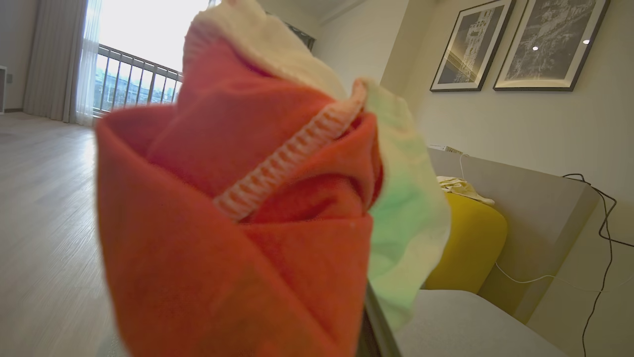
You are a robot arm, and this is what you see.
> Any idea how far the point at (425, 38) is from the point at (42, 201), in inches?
roughly 113.4 in
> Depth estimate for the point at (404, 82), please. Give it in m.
About 2.281 m.
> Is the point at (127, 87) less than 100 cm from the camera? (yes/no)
no
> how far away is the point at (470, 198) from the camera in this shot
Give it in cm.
The point at (470, 198) sits about 108.2 cm away.
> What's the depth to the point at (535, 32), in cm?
Close to 138.6 cm.
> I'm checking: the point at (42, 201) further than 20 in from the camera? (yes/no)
yes
